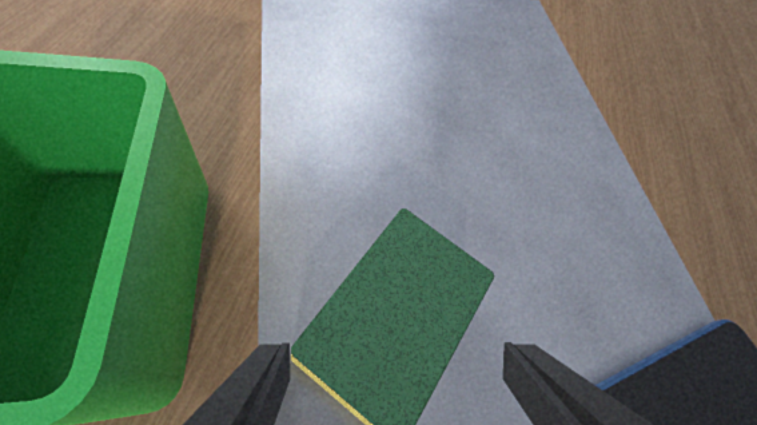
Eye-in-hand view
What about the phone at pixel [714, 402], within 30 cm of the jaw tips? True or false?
true
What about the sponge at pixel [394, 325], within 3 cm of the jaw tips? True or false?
false
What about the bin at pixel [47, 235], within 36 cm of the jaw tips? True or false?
true
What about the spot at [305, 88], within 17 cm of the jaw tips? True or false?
false
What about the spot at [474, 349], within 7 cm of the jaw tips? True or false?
false
